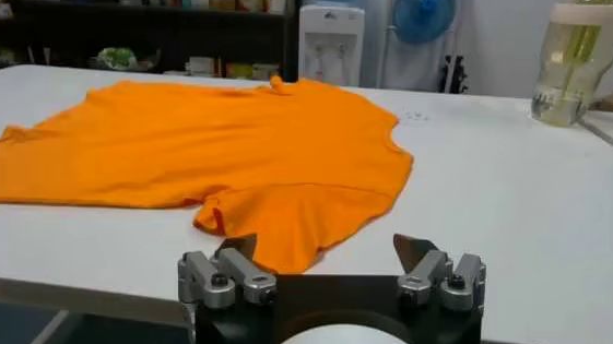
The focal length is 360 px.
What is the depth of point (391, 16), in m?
1.652
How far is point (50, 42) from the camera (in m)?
2.203
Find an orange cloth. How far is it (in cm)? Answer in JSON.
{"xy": [281, 154], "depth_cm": 46.6}
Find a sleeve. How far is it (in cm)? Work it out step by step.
Location: (301, 216)
Endpoints: (199, 228), (360, 228)
Size in pixels = 360 − 199 = 161 px
Physical size ≈ 14.8 cm
Distance from the camera = focal length × physical size ÷ size in pixels = 360 × 14.8 ÷ 161 = 33.1 cm
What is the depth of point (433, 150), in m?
0.504
